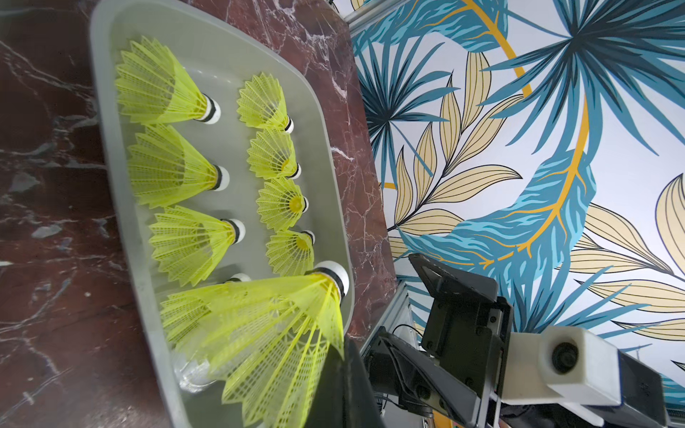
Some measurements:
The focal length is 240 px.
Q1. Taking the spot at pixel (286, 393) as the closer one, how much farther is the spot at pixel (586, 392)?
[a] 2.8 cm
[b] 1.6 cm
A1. a

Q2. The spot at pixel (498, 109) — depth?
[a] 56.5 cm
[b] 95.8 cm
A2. a

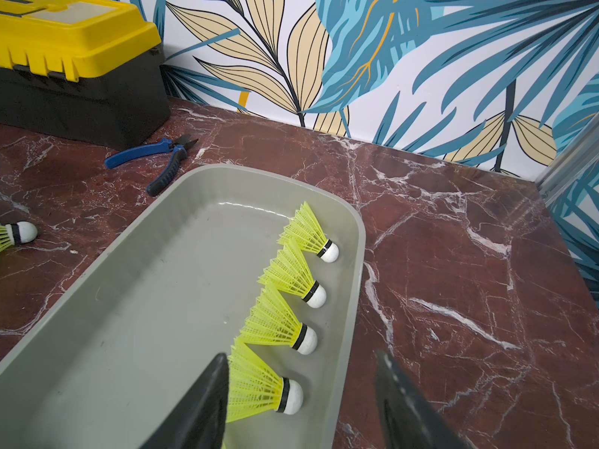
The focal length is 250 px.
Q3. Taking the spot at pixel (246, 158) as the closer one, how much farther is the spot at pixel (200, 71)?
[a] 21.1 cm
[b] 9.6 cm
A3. b

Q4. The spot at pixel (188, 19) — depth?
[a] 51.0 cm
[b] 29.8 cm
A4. a

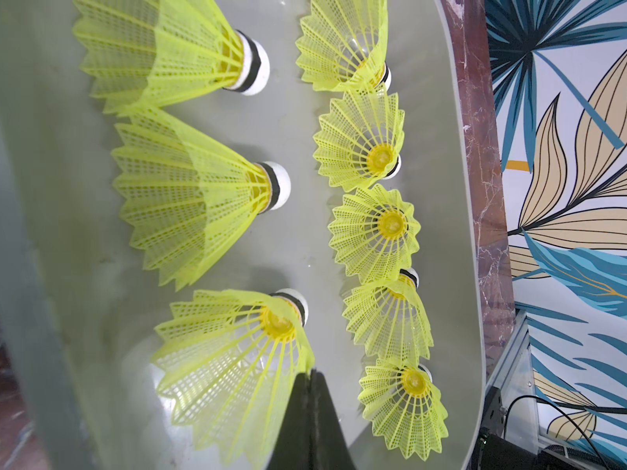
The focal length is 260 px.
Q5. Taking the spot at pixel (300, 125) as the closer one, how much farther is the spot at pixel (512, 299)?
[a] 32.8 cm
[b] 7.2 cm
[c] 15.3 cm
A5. a

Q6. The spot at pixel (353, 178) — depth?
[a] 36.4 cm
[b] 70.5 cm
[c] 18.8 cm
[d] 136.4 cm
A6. c

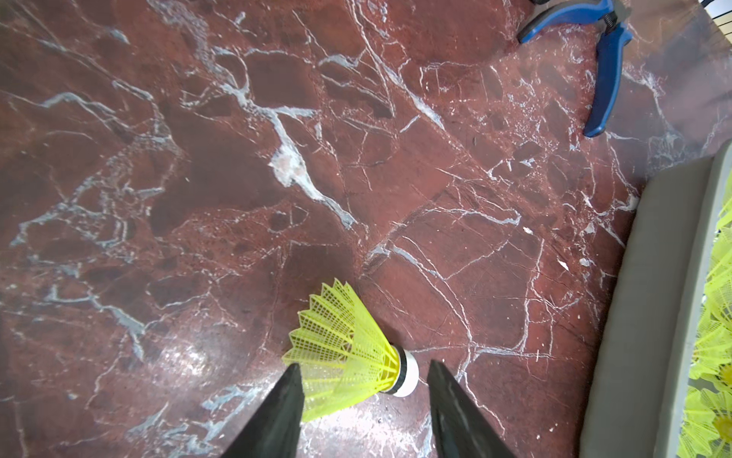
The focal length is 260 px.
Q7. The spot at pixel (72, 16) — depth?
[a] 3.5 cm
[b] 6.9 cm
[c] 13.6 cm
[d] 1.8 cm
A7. c

